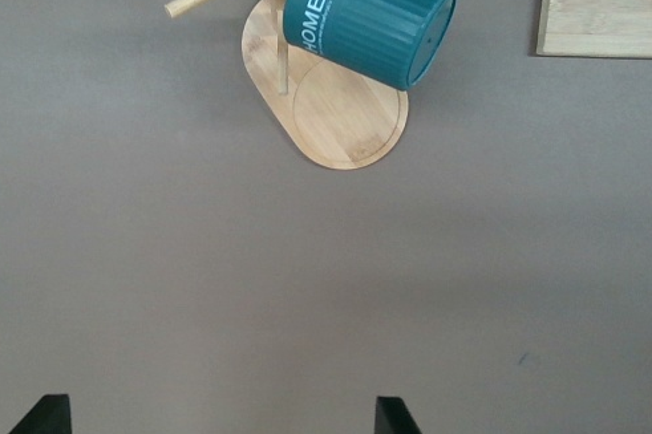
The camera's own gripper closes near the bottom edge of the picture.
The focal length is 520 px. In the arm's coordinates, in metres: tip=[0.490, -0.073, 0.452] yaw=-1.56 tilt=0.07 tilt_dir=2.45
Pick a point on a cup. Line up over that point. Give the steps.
Cup: at (372, 13)
Going straight down, the gripper lands at: (265, 228)
Gap right in the image ≈ 0.080 m
Gap up in the image ≈ 0.177 m
Image right, in the arm's axes = (cos(yaw), sin(yaw)) = (cos(-1.56), sin(-1.56)) = (0.011, -1.000)
Image up, in the arm's axes = (-sin(yaw), cos(yaw)) = (1.000, 0.011)
Move = gap right × image right + gap up × image up = 0.080 × (0.011, -1.000) + 0.177 × (1.000, 0.011) = (0.178, -0.078) m
Target = tip + move = (0.490, -0.073) + (0.178, -0.078) = (0.668, -0.151) m
Length of the move = √(0.178² + (-0.078)²) = 0.194 m
Lined up before moving (within 0.02 m)? 0.194 ≥ 0.02, so no
